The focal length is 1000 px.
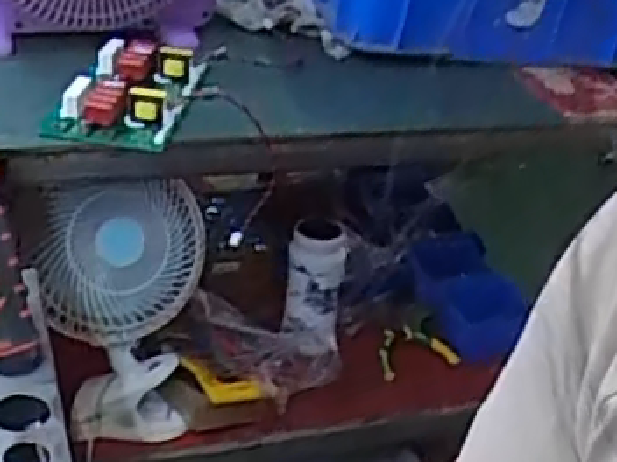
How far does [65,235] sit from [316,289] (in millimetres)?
373

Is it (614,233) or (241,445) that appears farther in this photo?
(241,445)

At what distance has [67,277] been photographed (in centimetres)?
104.0

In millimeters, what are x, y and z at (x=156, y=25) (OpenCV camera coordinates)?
(-171, -232, 1119)

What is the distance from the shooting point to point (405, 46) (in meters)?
1.16

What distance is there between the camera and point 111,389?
3.756 ft

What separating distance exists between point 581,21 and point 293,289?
1.594 feet

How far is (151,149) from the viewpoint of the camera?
94.2 centimetres

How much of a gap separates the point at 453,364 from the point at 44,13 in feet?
2.21

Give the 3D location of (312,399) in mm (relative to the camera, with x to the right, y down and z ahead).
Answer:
(5, 205, 1209)

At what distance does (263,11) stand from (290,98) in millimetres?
254

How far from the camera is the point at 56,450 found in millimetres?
659

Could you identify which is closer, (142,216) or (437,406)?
(142,216)

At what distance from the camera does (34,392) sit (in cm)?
70.8

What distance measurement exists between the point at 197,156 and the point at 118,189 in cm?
9.5

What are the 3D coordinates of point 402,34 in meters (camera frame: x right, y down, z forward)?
(0.108, -0.228, 1.150)

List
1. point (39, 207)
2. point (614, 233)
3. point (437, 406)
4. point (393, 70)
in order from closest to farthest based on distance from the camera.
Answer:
point (614, 233)
point (39, 207)
point (393, 70)
point (437, 406)

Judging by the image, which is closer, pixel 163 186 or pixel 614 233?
pixel 614 233

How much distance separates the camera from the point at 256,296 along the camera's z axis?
4.531ft

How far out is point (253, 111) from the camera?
0.95m

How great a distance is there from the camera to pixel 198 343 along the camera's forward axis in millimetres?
1227

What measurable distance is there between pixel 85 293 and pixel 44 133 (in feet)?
0.67

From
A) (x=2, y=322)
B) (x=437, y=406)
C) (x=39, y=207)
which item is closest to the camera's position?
(x=2, y=322)
